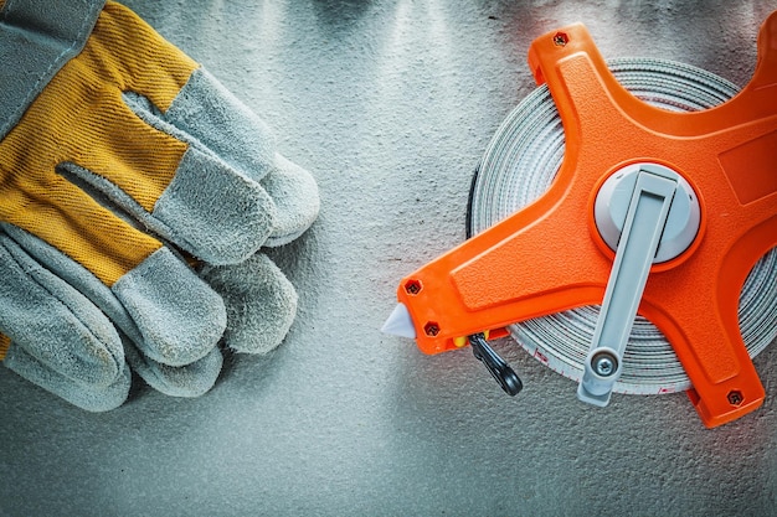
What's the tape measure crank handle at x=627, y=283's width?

~1.4 cm

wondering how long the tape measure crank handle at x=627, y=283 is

~10.3 cm

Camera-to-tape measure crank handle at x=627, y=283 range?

~56.5 cm

